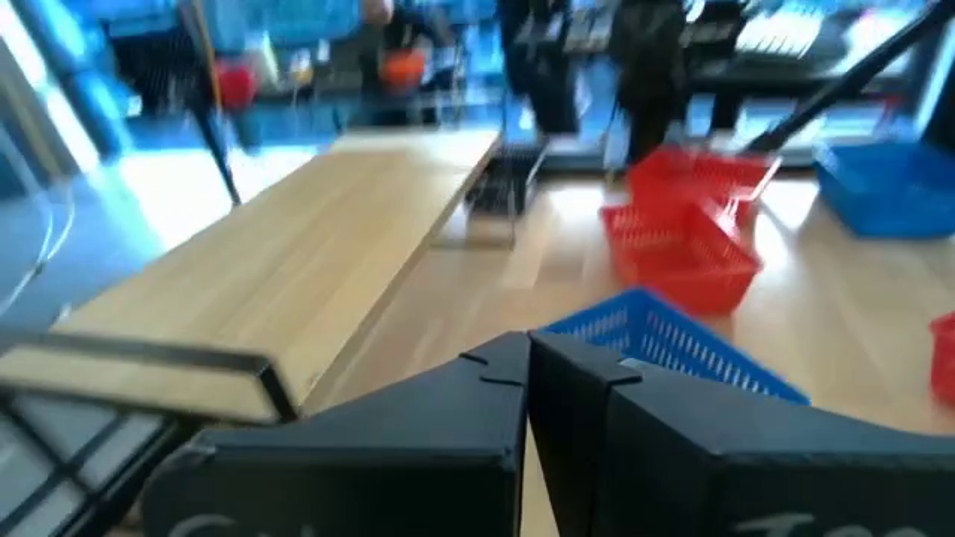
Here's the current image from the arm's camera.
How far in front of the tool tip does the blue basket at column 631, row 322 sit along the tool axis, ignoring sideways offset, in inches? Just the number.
11.3
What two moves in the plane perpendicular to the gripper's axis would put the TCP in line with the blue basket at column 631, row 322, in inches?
4.8 right and 5.1 down
